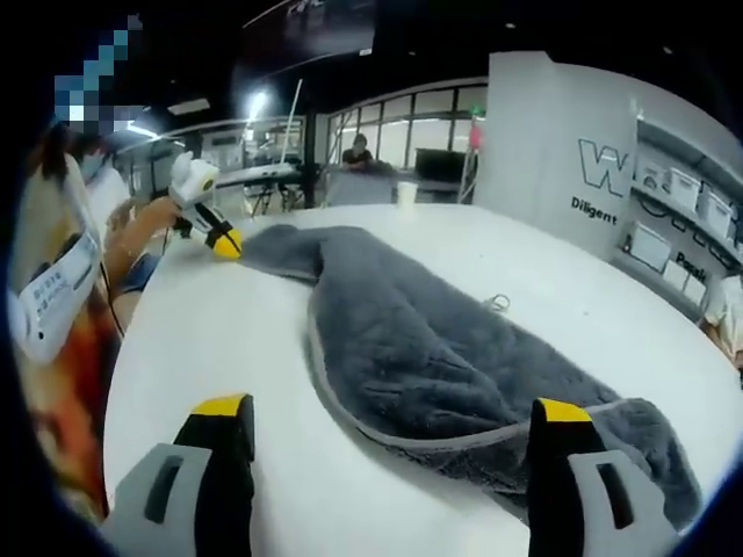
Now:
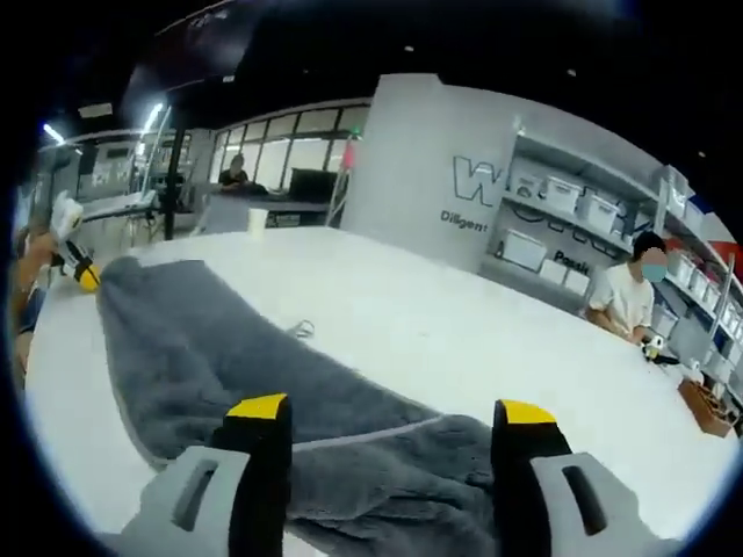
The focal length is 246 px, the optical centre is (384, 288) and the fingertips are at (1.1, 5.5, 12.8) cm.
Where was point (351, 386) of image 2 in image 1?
[558, 365]
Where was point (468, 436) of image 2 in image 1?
[649, 418]
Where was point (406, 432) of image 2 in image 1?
[606, 410]
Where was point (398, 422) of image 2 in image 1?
[597, 401]
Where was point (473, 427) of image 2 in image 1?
[651, 410]
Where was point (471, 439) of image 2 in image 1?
[651, 420]
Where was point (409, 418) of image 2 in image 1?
[603, 398]
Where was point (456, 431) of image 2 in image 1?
[640, 412]
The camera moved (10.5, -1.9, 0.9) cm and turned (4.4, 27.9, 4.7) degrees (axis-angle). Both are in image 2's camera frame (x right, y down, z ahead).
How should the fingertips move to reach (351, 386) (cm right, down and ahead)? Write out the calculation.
Same point in image 1: (558, 365)
Lens distortion: too large to triangulate
Depth by eye ≈ 23.8 cm
Right of the camera ≈ -3.5 cm
Down from the camera ≈ 10.1 cm
Offset = (right, down, depth) - fingertips = (-3.5, 10.1, 23.8) - (1.1, 5.5, 12.8) = (-4.6, 4.6, 11.0) cm
Between the fingers? no
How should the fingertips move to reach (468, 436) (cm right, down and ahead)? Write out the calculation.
Same point in image 1: (649, 418)
Lens distortion: too large to triangulate
Depth by eye ≈ 18.6 cm
Right of the camera ≈ 7.6 cm
Down from the camera ≈ 13.5 cm
Offset = (right, down, depth) - fingertips = (7.6, 13.5, 18.6) - (1.1, 5.5, 12.8) = (6.5, 8.0, 5.8) cm
Between the fingers? no
